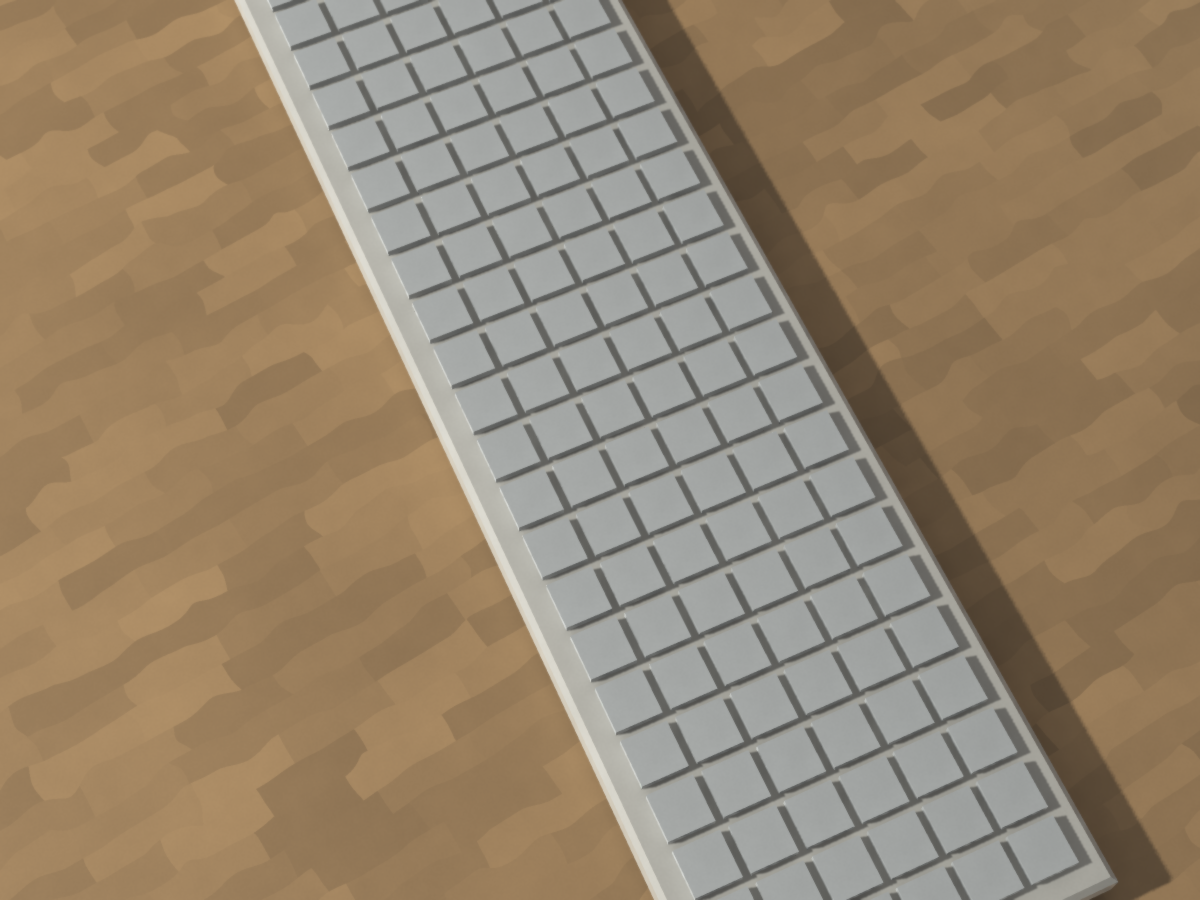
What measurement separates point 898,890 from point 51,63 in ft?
1.410

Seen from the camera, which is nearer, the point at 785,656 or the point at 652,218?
the point at 785,656

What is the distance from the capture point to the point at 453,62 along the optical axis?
0.756m

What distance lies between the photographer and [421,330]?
712 millimetres

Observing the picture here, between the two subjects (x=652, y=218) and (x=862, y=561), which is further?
(x=652, y=218)

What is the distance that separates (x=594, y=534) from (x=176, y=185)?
0.686 ft

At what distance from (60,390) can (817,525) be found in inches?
10.36

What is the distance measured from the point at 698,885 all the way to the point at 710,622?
0.085 meters

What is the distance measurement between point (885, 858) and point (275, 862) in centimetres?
18.8

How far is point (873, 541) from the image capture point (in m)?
0.676

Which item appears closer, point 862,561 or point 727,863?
point 727,863

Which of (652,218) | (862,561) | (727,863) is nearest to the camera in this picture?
(727,863)

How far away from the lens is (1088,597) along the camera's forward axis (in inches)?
27.03

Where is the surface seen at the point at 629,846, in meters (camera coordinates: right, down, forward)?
(0.009, 0.123, 0.647)

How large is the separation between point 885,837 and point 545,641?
12.3cm

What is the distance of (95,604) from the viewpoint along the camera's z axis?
26.89 inches

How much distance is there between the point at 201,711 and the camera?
0.668 m

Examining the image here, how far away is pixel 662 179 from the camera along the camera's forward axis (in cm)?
73.5

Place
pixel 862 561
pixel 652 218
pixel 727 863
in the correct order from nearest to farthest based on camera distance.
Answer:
pixel 727 863, pixel 862 561, pixel 652 218

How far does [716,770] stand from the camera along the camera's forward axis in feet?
2.110

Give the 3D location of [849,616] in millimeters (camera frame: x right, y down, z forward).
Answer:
(80, 53, 665)

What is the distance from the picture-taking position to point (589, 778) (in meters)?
0.659

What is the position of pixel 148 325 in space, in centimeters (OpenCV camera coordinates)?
(-15.8, -4.4, 72.8)
